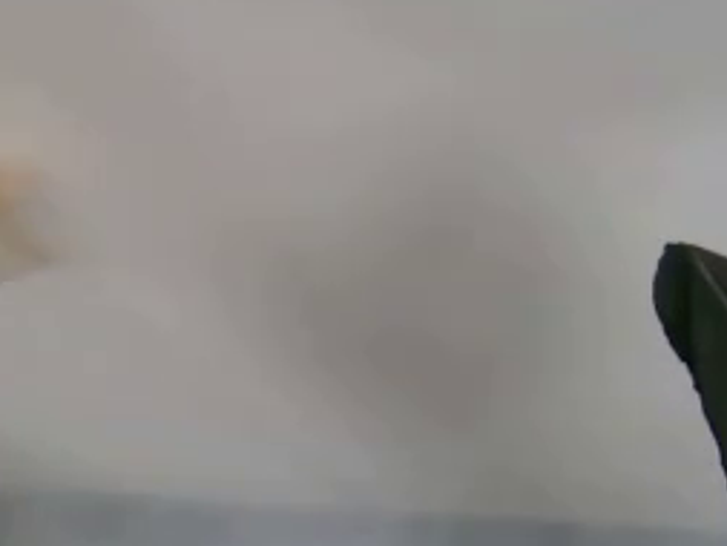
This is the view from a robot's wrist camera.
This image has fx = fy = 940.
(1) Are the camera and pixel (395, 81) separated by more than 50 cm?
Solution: No
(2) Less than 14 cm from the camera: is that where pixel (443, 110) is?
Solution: No
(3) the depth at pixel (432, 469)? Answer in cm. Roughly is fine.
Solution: Approximately 57 cm
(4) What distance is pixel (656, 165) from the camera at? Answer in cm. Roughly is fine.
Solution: Approximately 27 cm
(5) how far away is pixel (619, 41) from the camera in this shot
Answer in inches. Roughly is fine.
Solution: Approximately 9 in
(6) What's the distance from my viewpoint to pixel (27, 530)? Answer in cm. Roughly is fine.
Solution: Approximately 90 cm
